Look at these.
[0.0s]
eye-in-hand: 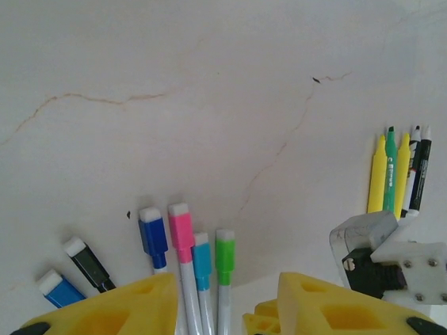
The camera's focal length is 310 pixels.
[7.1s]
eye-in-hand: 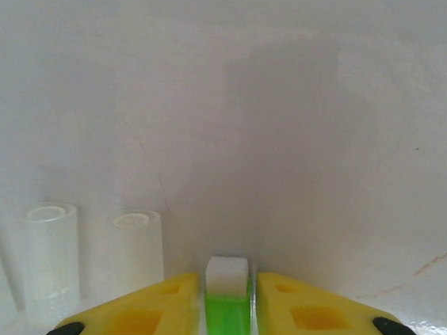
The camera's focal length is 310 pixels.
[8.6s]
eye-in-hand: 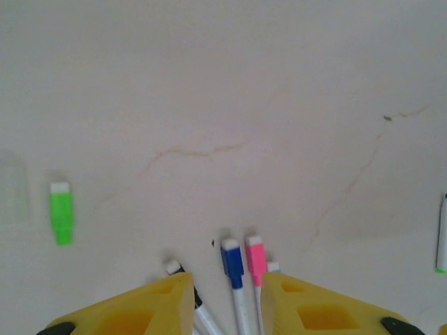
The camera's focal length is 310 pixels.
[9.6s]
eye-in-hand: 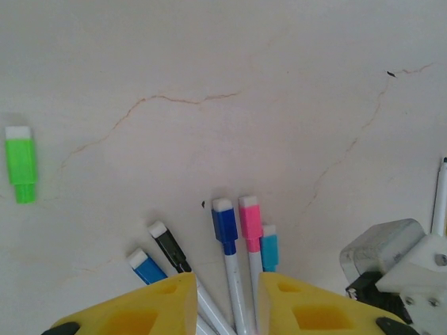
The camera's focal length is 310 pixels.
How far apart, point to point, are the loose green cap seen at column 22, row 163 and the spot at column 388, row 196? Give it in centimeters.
30.1

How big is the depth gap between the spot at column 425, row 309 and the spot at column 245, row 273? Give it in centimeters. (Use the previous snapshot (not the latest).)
7.5

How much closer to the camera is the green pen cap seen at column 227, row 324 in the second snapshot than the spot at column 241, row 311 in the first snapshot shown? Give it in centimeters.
17.3

